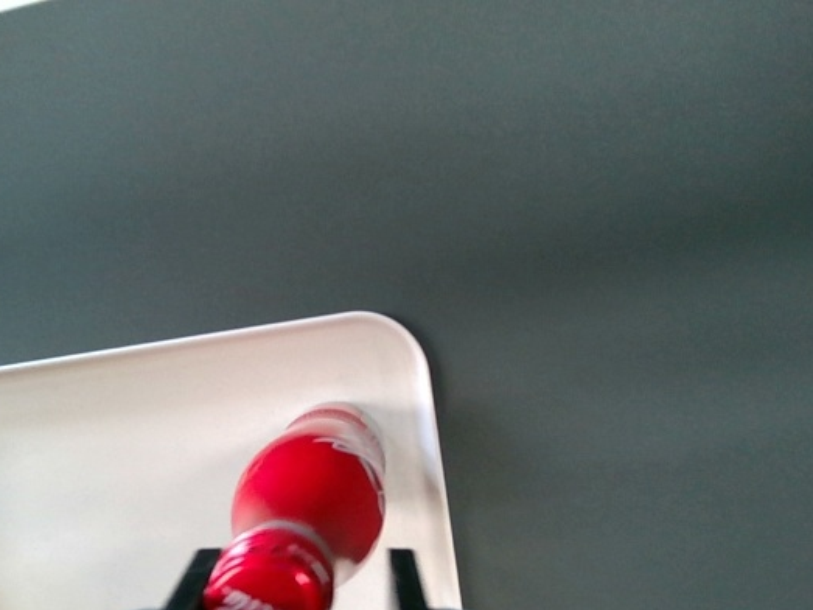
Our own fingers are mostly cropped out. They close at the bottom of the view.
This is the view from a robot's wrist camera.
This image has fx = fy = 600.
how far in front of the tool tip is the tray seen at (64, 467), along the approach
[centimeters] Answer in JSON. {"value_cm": 16.2}
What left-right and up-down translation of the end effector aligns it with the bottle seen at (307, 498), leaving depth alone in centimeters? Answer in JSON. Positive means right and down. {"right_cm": 0.2, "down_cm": -1.8}
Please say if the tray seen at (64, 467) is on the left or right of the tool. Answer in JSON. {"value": "left"}
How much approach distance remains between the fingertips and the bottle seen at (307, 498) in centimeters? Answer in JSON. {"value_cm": 1.3}
